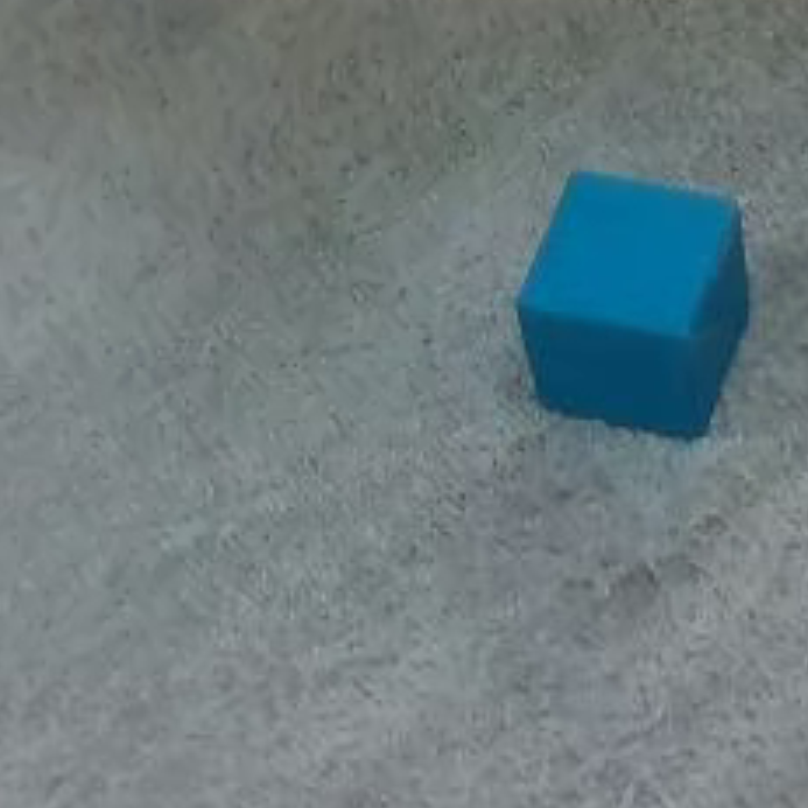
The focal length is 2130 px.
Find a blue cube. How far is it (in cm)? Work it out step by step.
Pixel: (634, 299)
Endpoints: (608, 425), (656, 185)
Span in the image = √((656 − 608)² + (425 − 185)²) = 245 px
True span ≈ 5.5 cm
Distance = focal length × true span ÷ span in the image = 2130 × 5.5 ÷ 245 = 47.8 cm
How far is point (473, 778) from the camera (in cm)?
43.4
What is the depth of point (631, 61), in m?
0.544
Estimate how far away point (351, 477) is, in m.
0.478
